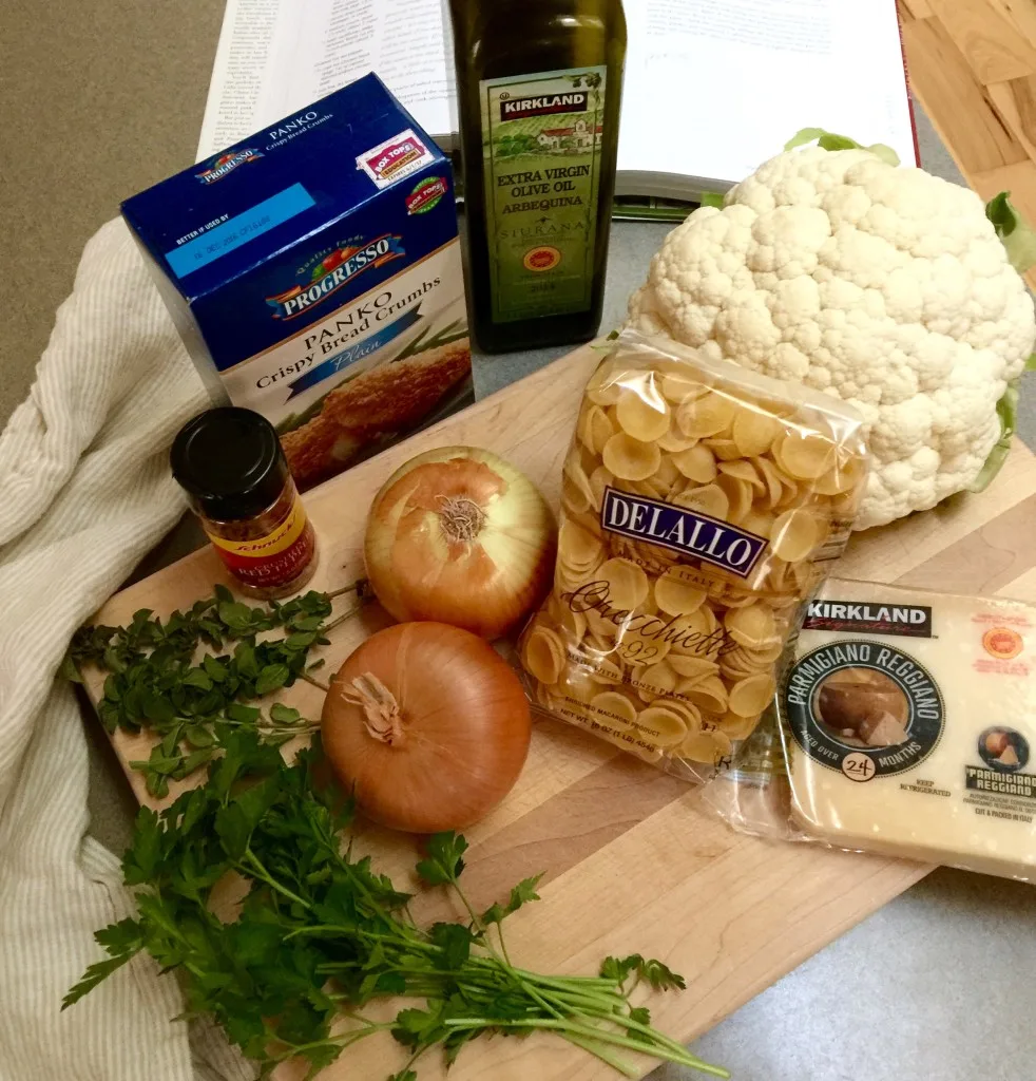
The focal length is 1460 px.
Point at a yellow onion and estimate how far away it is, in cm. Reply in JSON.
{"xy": [425, 726], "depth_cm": 67.2}
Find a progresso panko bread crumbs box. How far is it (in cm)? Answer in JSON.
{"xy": [320, 276], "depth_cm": 66.9}
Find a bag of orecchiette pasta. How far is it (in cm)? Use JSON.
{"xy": [688, 549], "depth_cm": 65.5}
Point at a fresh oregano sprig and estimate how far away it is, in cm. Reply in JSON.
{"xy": [206, 678], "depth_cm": 71.5}
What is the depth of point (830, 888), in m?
0.697
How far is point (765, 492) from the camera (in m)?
0.633
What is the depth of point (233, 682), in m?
0.717
